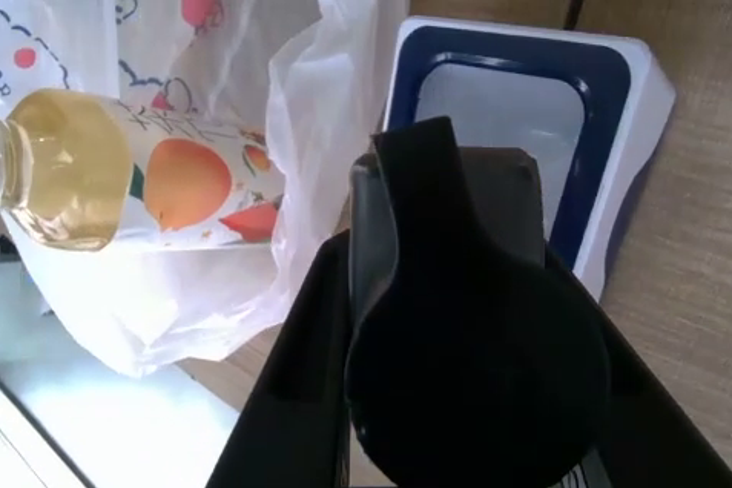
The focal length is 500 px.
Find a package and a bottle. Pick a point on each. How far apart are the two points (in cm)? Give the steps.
Package: at (180, 66), depth ≈ 33.0 cm
Bottle: at (105, 171), depth ≈ 19.5 cm
Offset in the image plane ≈ 10.0 cm
Depth offset = 33.0 − 19.5 = 13.5 cm
Total distance = √(offset in the image plane² + depth offset²) = √(10.0² + 13.5²) = 16.8 cm
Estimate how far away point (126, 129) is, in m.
0.206
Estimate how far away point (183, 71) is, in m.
0.333
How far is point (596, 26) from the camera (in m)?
0.211
